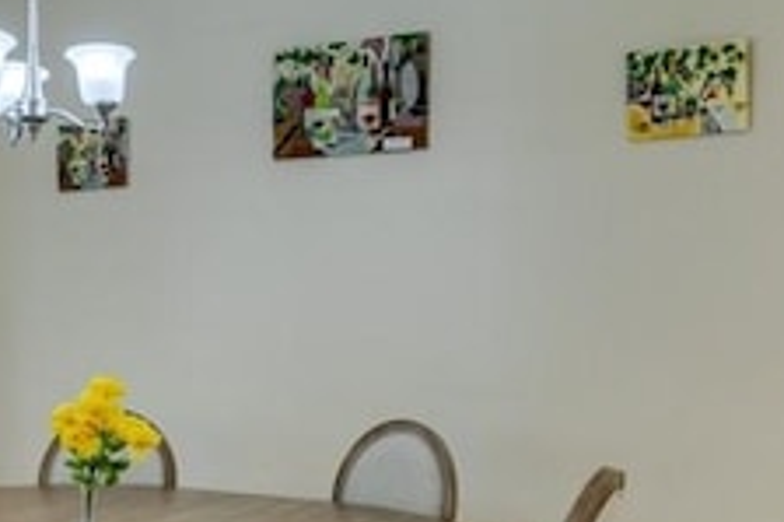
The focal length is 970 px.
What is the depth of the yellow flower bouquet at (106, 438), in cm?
224.0
